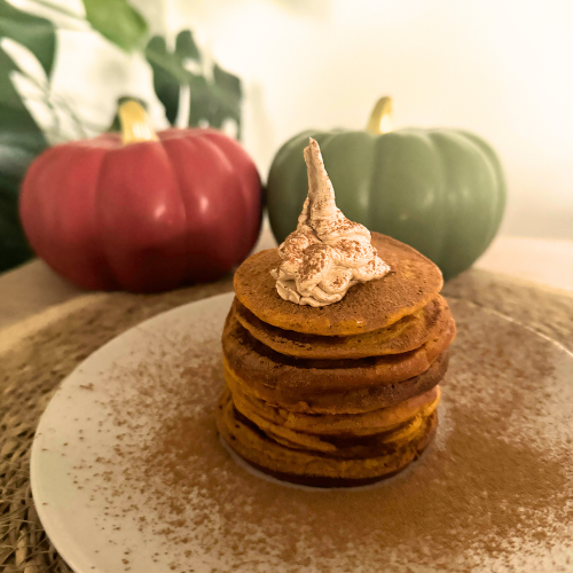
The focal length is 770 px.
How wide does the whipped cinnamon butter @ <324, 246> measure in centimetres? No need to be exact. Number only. 4
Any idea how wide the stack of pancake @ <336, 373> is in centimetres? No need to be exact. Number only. 11
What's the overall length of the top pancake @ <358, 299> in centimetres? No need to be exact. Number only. 9
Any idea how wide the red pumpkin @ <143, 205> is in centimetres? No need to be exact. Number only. 16
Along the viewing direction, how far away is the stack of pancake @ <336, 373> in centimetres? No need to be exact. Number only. 32
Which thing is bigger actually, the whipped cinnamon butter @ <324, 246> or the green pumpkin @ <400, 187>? green pumpkin
